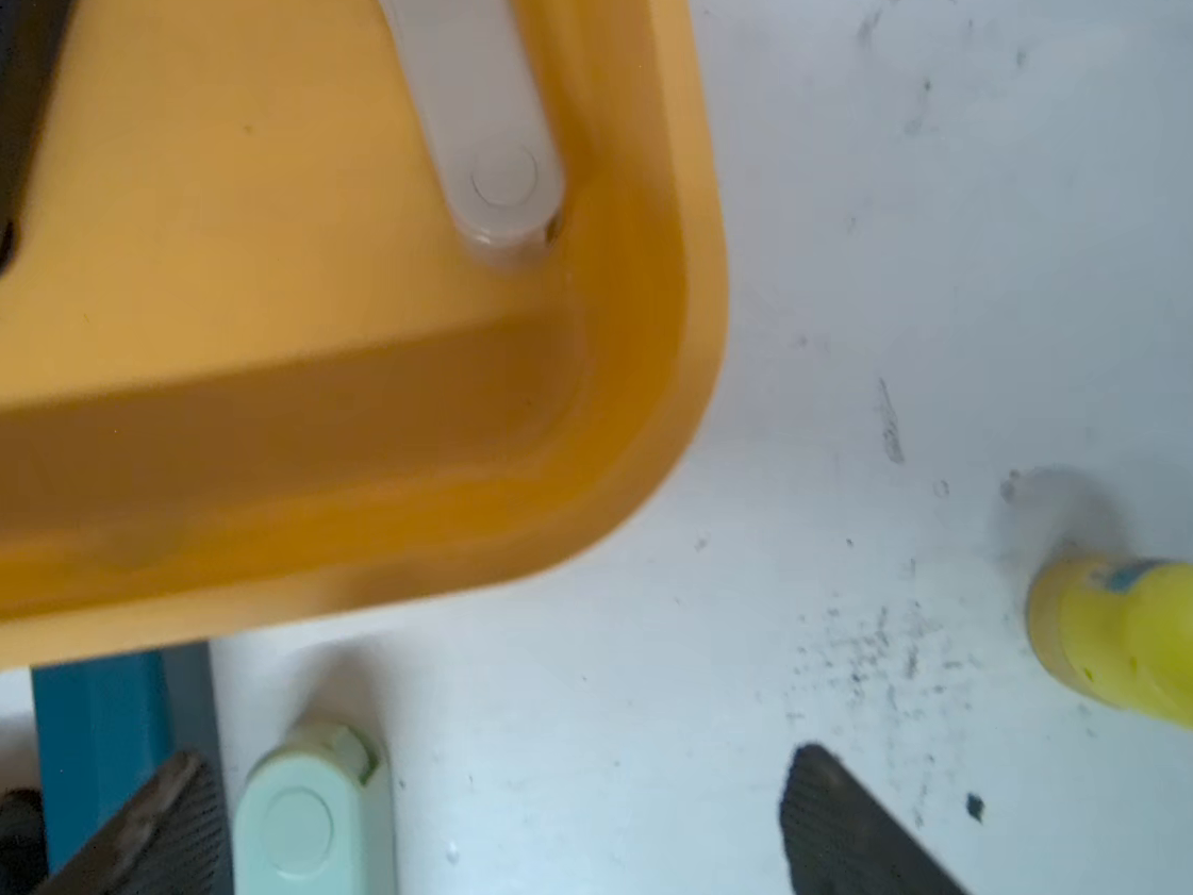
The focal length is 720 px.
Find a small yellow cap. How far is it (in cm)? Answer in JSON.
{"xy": [1155, 641], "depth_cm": 15.3}
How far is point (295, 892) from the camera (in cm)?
15.8
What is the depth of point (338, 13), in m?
0.217
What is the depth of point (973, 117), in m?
0.208
